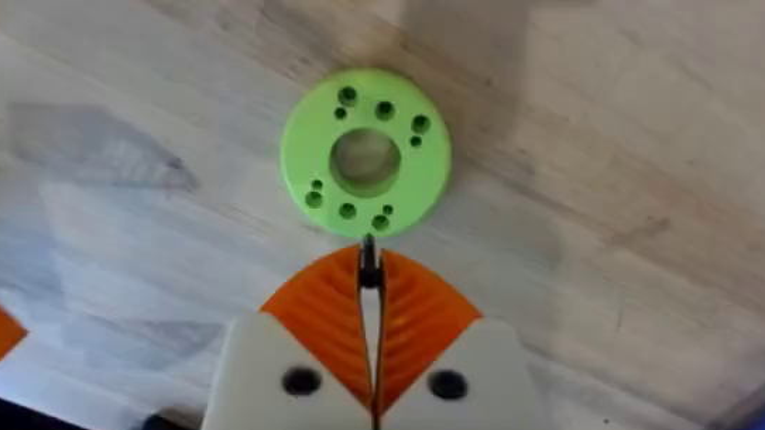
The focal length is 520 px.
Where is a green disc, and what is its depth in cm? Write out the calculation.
Position in the image: (364, 138)
Endpoints: (307, 96), (425, 214)
Size in pixels = √((425 − 307)² + (214 − 96)²) = 167 px
Physical size ≈ 8.7 cm
Depth = focal length × physical size / size in pixels = 520 × 8.7 / 167 = 27.1 cm
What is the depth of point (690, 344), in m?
0.339
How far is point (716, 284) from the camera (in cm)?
31.7
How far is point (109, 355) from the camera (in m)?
0.369
